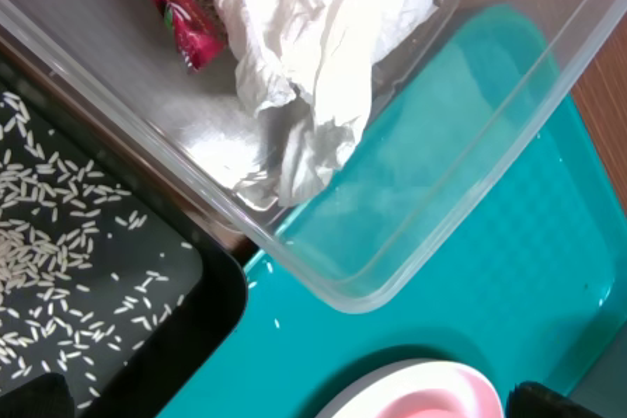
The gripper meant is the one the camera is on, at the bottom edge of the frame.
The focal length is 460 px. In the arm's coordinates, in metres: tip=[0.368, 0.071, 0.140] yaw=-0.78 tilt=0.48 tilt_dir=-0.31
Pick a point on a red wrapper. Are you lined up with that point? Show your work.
Red wrapper: at (185, 20)
Where the gripper would land: (165, 238)
Error right in the picture ≈ 0.007 m
Error up in the picture ≈ 0.093 m
Picture right, in the arm's axes = (cos(yaw), sin(yaw)) = (cos(-0.78), sin(-0.78)) = (0.711, -0.703)
Picture up, in the arm's axes = (-sin(yaw), cos(yaw)) = (0.703, 0.711)
Move = error right * picture right + error up * picture up = 0.007 * (0.711, -0.703) + 0.093 * (0.703, 0.711) = (0.070, 0.061) m
Target = tip + move = (0.368, 0.071) + (0.070, 0.061) = (0.438, 0.132) m
Distance to move = sqrt(0.070^2 + 0.061^2) = 0.093 m
Lined up (within 0.02 m)? 0.093 >= 0.02, so no
